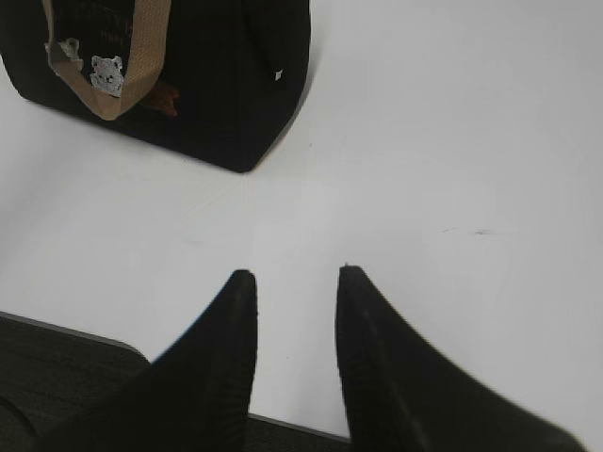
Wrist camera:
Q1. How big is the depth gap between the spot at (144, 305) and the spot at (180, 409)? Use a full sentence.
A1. The distance from the camera to the spot at (144, 305) exceeds that to the spot at (180, 409) by 11.2 in.

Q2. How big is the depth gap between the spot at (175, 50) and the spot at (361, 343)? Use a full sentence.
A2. The distance from the camera to the spot at (175, 50) exceeds that to the spot at (361, 343) by 9.6 in.

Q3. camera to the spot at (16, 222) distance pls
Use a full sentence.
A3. The spot at (16, 222) is at a depth of 15.2 in.

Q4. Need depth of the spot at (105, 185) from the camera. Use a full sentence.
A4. The camera depth at the spot at (105, 185) is 16.0 in.

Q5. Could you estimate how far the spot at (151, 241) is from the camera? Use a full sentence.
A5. The spot at (151, 241) appears at a camera distance of 14.8 in.

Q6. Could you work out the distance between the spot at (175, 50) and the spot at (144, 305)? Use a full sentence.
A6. The spot at (175, 50) and the spot at (144, 305) sit about 7.4 in from each other.

